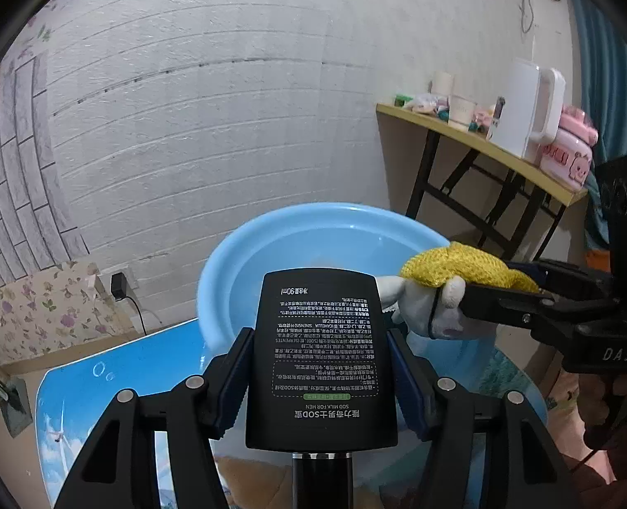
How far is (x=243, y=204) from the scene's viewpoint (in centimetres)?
67.0

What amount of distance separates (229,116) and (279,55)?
7.54 inches

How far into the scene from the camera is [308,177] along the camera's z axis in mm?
713

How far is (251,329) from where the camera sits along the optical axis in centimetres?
10.8

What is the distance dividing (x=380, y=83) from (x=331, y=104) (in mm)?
178

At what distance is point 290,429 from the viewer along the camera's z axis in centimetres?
7.4

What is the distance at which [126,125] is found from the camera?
393 millimetres

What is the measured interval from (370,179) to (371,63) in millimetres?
392

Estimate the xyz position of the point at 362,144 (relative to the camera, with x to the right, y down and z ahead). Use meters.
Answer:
(0.150, -0.339, 0.719)

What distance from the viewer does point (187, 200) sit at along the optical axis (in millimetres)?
585

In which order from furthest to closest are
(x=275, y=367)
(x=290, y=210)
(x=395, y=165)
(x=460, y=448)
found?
(x=395, y=165), (x=290, y=210), (x=275, y=367), (x=460, y=448)

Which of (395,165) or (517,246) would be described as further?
(395,165)

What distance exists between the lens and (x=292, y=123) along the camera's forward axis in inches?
23.22

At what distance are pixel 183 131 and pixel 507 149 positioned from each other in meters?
0.70

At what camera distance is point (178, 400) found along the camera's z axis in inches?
2.39

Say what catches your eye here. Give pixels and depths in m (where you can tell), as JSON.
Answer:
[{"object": "black bottle", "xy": [322, 358], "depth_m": 0.095}, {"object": "printed table", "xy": [82, 385]}]

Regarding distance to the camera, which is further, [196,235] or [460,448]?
[196,235]

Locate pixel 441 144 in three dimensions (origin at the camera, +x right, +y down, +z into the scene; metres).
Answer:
(0.457, -0.404, 0.765)
